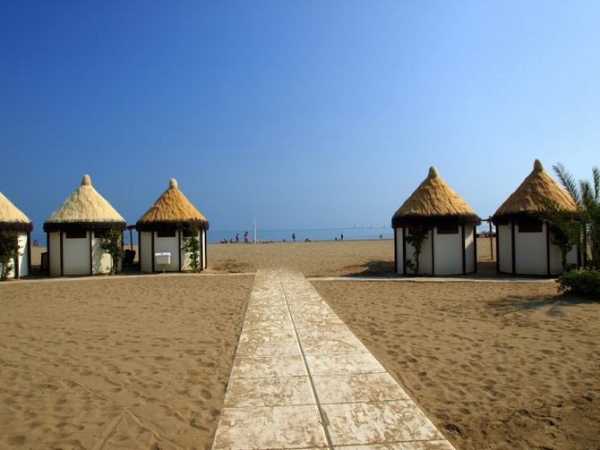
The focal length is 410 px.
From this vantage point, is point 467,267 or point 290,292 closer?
point 290,292

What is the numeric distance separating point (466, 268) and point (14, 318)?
1364 cm

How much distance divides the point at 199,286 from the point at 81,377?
742cm

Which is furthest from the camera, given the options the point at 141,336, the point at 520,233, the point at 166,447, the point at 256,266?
the point at 256,266

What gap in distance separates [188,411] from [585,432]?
143 inches

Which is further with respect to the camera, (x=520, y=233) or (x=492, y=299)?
(x=520, y=233)

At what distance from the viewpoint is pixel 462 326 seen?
720 cm

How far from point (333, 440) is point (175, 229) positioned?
45.9ft

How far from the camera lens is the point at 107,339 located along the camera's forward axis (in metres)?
6.57

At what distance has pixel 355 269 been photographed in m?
17.2

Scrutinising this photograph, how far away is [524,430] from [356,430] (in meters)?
1.52

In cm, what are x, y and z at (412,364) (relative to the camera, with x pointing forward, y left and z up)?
(526, -146, -181)

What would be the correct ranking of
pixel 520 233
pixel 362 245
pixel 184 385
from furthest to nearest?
pixel 362 245, pixel 520 233, pixel 184 385

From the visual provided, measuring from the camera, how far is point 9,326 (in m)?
7.58

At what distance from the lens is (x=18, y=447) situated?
3.38m

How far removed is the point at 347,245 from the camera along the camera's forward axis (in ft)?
122

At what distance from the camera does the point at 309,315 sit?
802 cm

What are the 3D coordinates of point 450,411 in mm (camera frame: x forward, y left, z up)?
(3975, -1477, -1823)

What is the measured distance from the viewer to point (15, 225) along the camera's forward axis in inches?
585

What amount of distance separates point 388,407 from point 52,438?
3036 mm

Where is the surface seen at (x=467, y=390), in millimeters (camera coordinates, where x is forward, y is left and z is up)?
(4465, -1846, -1822)

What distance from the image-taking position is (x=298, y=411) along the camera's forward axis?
386cm

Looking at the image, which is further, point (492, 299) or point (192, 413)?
point (492, 299)
